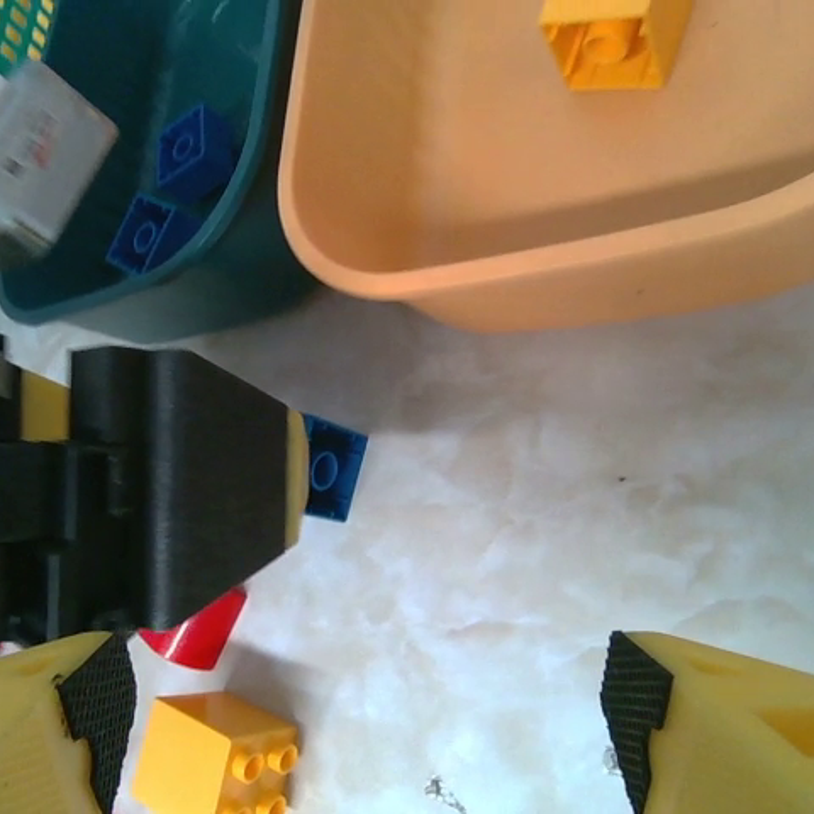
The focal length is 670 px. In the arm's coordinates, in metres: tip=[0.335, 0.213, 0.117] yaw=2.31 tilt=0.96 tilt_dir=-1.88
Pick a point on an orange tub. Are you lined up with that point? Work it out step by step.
Orange tub: at (536, 221)
Where the gripper would land if lowered vertically: (603, 657)
Offset right in the image: about -0.003 m
Offset up in the image: about 0.133 m
Image right, in the arm's axes = (cos(yaw), sin(yaw)) = (cos(2.31), sin(2.31)) = (-0.674, 0.739)
Image up, in the arm's axes = (-sin(yaw), cos(yaw)) = (-0.739, -0.674)
Move = offset right * image right + offset up * image up = -0.003 * (-0.674, 0.739) + 0.133 * (-0.739, -0.674) = (-0.096, -0.092) m
New position = tip + move = (0.335, 0.213) + (-0.096, -0.092) = (0.239, 0.121) m
Length of the move = sqrt((-0.096)^2 + (-0.092)^2) = 0.133 m
Lined up (within 0.02 m)? 0.133 >= 0.02, so no
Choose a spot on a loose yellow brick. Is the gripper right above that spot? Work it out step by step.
Loose yellow brick: at (214, 755)
Where the gripper would land if lowered vertically: (603, 657)
Offset right in the image: about -0.110 m
Offset up in the image: about -0.028 m
Image right, in the arm's axes = (cos(yaw), sin(yaw)) = (cos(2.31), sin(2.31)) = (-0.674, 0.739)
Image up, in the arm's axes = (-sin(yaw), cos(yaw)) = (-0.739, -0.674)
Move = offset right * image right + offset up * image up = -0.110 * (-0.674, 0.739) + (-0.028) * (-0.739, -0.674) = (0.095, -0.062) m
New position = tip + move = (0.335, 0.213) + (0.095, -0.062) = (0.430, 0.151) m
Length of the move = sqrt(0.095^2 + (-0.062)^2) = 0.113 m
Lined up (within 0.02 m)? 0.113 >= 0.02, so no
